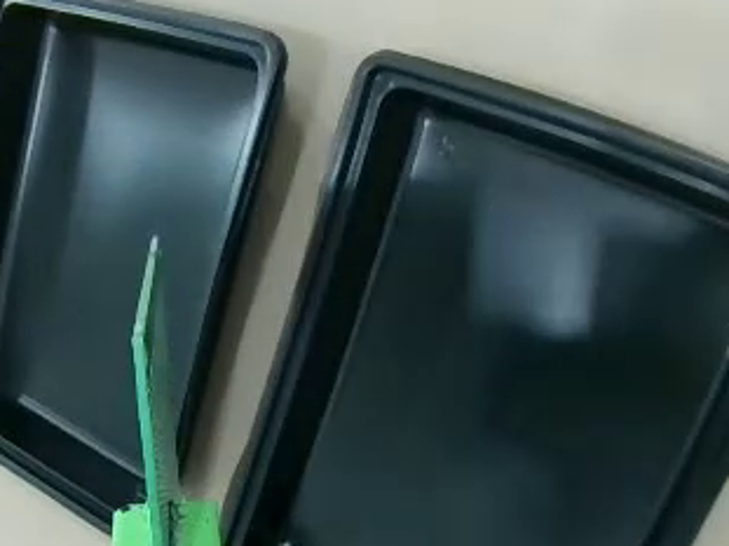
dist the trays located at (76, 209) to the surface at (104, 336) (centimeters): 5.2
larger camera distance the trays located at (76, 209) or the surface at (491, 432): trays located at (76, 209)
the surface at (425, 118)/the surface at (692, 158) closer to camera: surface at (692, 158)
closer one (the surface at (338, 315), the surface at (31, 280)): surface at (338, 315)
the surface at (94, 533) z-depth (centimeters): 33.7
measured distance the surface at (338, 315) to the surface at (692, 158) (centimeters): 11.8
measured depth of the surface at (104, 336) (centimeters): 32.1
